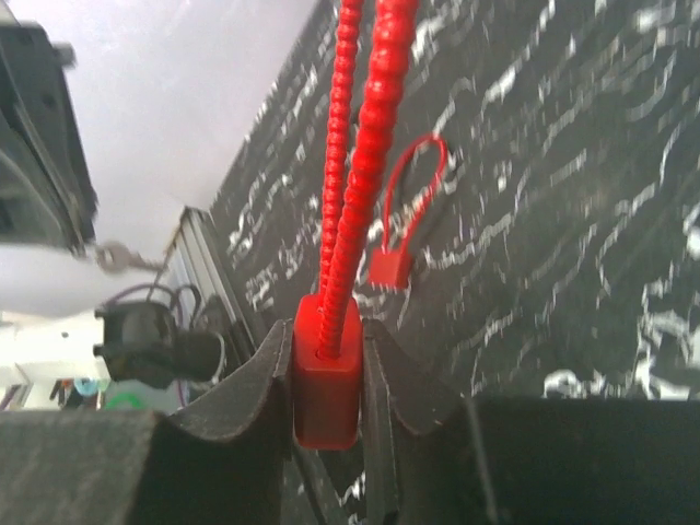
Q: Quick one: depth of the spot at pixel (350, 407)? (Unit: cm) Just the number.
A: 12.0
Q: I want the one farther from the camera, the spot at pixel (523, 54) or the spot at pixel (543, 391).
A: spot at pixel (523, 54)
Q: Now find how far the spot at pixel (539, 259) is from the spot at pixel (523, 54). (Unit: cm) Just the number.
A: 16.7
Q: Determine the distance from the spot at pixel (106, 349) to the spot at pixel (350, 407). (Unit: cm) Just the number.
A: 43.6
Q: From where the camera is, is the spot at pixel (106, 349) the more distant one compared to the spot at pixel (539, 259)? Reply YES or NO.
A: YES.
